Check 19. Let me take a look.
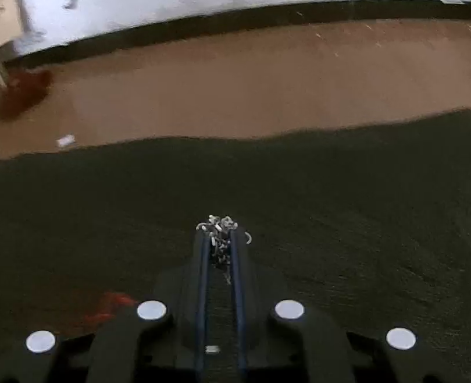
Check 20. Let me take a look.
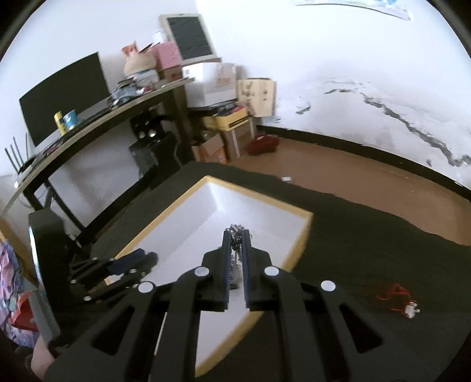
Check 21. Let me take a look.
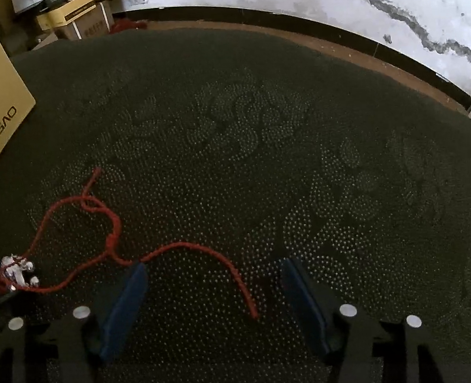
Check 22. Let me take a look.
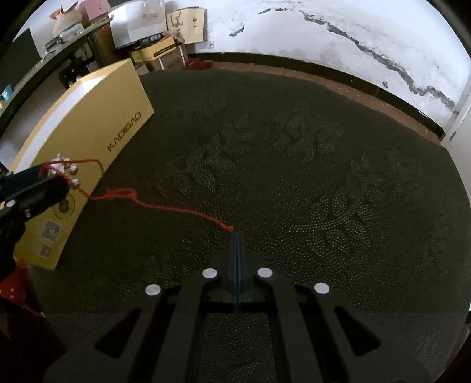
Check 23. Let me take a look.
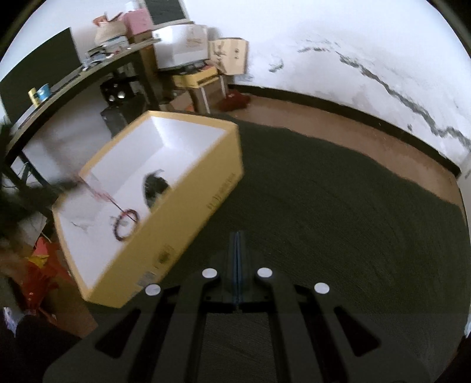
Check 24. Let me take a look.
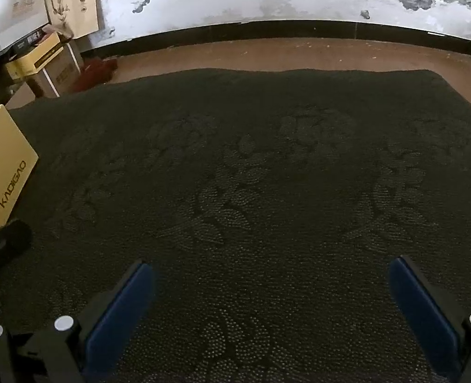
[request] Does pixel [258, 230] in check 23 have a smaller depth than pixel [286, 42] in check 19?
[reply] Yes.
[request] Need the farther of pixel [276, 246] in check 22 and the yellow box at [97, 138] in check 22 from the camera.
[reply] The yellow box at [97, 138] in check 22.
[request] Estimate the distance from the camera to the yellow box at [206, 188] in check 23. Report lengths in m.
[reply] Around 0.26 meters.
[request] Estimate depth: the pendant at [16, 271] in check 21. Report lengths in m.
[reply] Around 0.10 meters.
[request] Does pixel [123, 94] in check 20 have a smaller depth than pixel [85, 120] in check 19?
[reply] Yes.
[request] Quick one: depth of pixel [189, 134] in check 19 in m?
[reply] Around 1.09 meters.
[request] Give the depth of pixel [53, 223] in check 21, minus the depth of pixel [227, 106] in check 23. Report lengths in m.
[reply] -1.26 meters.
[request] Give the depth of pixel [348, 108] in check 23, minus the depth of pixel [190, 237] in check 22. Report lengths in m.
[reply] 0.99 meters.
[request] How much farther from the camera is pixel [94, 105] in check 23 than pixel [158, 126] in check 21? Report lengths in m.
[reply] 0.73 meters.
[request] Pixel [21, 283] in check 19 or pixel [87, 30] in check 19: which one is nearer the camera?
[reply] Pixel [21, 283] in check 19.
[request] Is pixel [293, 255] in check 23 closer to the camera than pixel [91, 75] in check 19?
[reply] Yes.
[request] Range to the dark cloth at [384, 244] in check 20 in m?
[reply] Around 0.29 meters.
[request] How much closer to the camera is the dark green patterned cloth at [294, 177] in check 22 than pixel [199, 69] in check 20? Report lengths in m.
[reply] 0.86 meters.
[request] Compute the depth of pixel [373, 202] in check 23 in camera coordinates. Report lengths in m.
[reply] Around 0.26 meters.
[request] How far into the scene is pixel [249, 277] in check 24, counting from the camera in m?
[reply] Around 0.22 meters.
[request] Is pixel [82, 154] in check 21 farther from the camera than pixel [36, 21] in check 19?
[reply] No.
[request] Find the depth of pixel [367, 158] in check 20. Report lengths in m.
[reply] Around 1.24 meters.
